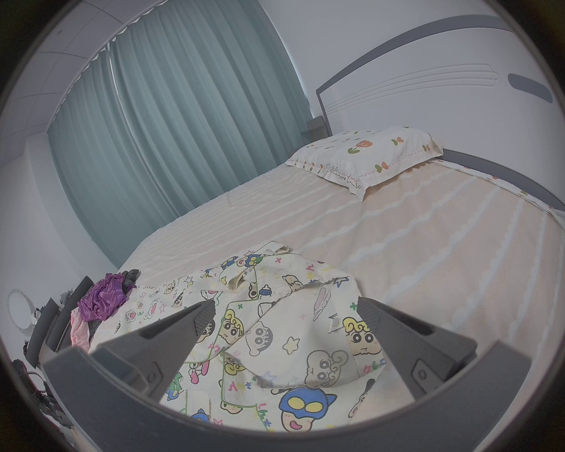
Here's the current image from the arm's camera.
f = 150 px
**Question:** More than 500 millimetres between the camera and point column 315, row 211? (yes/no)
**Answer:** no

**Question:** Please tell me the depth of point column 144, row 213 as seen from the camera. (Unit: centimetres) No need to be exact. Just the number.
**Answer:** 135

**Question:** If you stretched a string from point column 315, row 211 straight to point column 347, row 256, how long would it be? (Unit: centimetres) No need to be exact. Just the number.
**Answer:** 18

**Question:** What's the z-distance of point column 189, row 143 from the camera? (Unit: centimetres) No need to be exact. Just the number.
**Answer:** 116

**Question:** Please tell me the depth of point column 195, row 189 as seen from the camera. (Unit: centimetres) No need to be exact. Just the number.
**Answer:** 136

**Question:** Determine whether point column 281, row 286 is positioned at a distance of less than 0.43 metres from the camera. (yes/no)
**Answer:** yes

